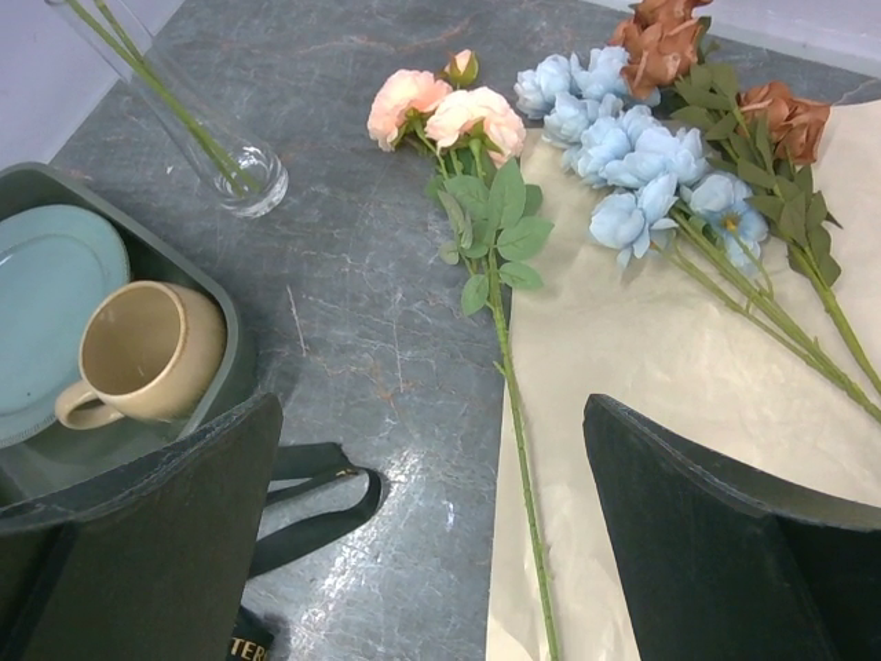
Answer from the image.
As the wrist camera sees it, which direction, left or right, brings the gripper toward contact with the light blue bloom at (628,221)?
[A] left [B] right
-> B
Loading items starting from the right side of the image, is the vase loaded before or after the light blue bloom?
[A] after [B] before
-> A
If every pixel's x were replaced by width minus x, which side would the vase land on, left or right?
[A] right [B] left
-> A
